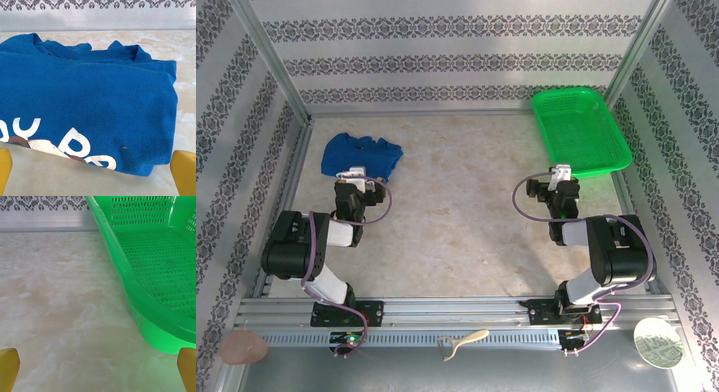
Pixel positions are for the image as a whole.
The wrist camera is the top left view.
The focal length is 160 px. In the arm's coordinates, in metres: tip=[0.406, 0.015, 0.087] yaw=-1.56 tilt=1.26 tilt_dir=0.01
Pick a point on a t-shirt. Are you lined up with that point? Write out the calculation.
T-shirt: at (71, 110)
Going straight down, the gripper lands at: (90, 195)
Error right in the image ≈ -0.018 m
Error up in the image ≈ 0.062 m
Image right, in the arm's axes = (cos(yaw), sin(yaw)) = (cos(-1.56), sin(-1.56)) = (0.011, -1.000)
Image up, in the arm's axes = (-sin(yaw), cos(yaw)) = (1.000, 0.011)
Move = error right × image right + error up × image up = -0.018 × (0.011, -1.000) + 0.062 × (1.000, 0.011) = (0.062, 0.019) m
New position = tip + move = (0.406, 0.015) + (0.062, 0.019) = (0.468, 0.034) m
Distance to move = √(0.062² + 0.019²) = 0.065 m
Lined up (within 0.02 m)? 0.065 ≥ 0.02, so no
